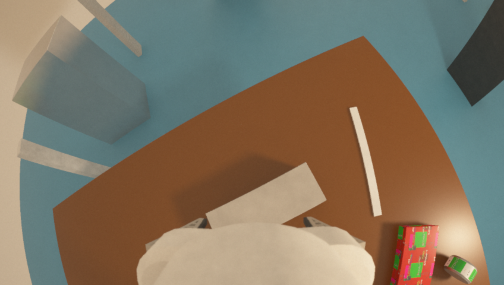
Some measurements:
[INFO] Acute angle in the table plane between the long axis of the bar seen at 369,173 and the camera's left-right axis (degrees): 83
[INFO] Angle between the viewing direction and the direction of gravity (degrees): 22
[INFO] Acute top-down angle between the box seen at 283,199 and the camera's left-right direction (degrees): 26
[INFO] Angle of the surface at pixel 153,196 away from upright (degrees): 90
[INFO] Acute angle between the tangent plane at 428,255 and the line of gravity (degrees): 90
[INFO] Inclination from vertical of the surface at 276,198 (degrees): 90
